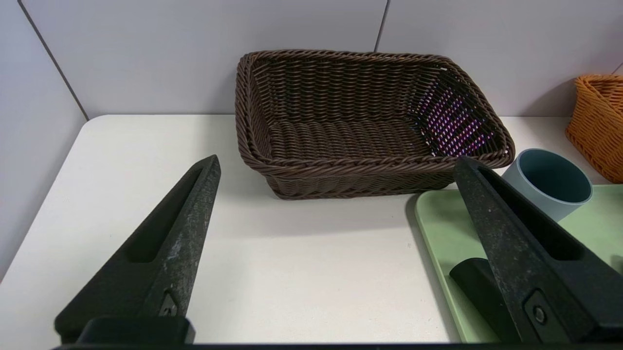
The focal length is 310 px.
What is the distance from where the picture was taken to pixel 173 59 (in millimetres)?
398

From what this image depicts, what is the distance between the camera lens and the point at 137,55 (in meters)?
0.388

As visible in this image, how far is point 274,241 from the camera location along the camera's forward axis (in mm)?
346

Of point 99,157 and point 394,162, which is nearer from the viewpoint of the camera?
point 394,162

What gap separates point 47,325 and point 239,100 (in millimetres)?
270

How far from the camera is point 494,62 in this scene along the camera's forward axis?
45.6cm

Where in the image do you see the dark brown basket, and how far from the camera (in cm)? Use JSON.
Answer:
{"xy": [370, 167], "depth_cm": 29.7}

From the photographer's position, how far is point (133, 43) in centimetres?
37.6

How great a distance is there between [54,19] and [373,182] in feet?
1.309

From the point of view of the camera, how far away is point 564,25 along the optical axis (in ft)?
1.378

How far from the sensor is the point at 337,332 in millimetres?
292

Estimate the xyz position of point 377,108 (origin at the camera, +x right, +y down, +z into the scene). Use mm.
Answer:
(104, -97, 472)

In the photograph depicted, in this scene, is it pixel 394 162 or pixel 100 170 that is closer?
pixel 394 162

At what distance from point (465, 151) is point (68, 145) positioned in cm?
51.3

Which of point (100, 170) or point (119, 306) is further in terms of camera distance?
point (100, 170)

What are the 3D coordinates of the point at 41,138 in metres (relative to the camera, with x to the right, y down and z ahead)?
(-0.310, -0.040, 0.360)

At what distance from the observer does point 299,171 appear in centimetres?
28.8

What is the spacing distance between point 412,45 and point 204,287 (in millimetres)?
391
